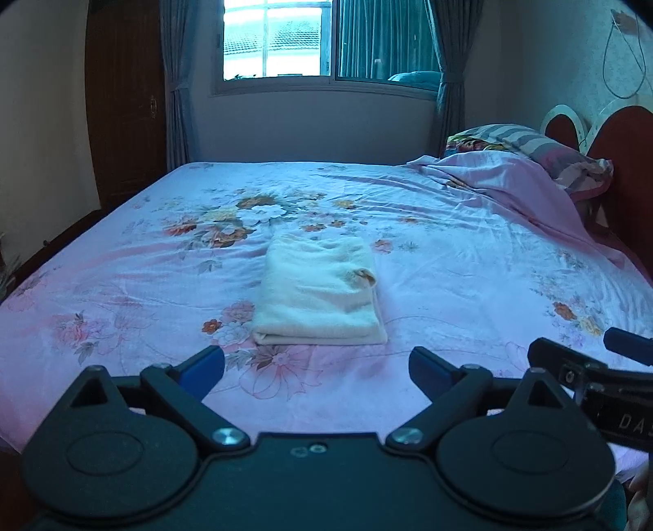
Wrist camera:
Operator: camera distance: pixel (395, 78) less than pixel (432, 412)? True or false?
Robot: false
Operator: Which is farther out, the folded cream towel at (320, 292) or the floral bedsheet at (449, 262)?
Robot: The floral bedsheet is further away.
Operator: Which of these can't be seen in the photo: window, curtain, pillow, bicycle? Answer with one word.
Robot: Bicycle
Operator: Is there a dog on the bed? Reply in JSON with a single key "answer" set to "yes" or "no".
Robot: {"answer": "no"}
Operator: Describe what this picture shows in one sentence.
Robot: A folded cream towel lies on a bed with a pale pink floral sheet, seen past black gripper parts, with a window and curtains behind.
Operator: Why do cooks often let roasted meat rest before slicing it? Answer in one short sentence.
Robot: Resting helps the meat hold on to its juices when it is cut.
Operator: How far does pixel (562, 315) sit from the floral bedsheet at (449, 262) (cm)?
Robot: Best guess: 28.4 centimeters.
